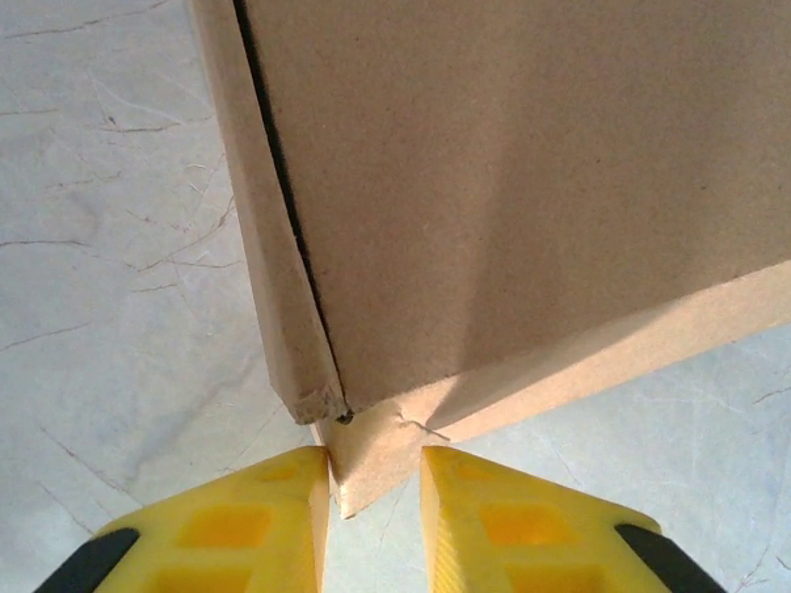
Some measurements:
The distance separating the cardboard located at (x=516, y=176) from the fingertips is 2.2 inches.
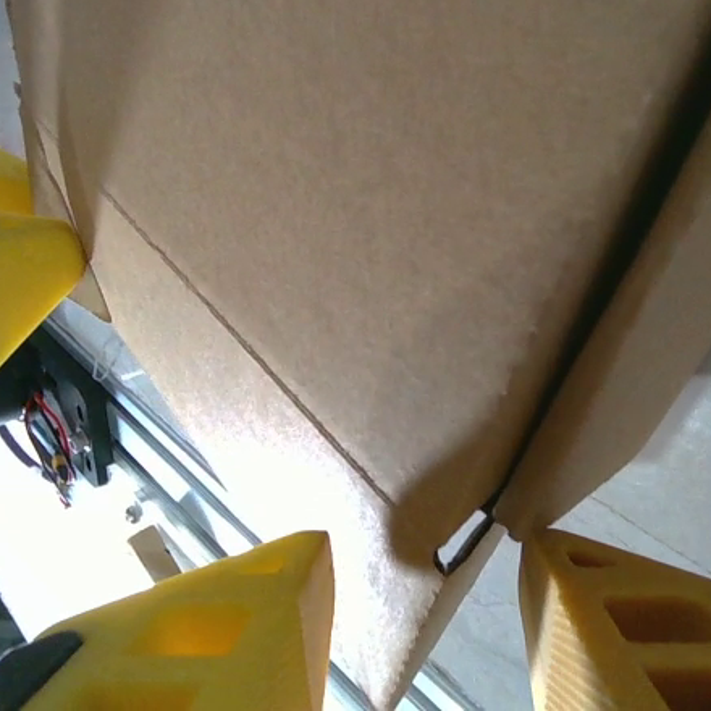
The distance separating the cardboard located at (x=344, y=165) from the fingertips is 2.3 inches.
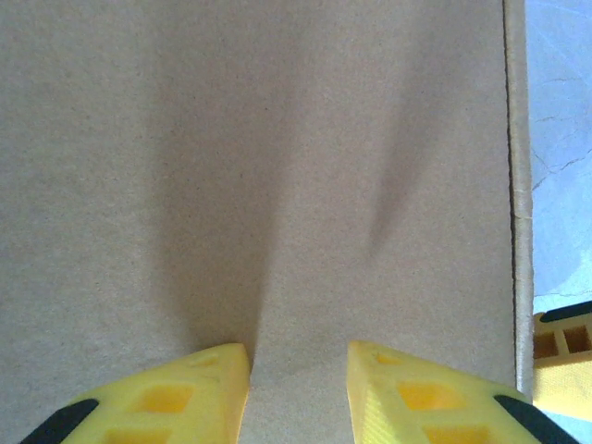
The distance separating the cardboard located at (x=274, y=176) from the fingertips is 1.9 inches.
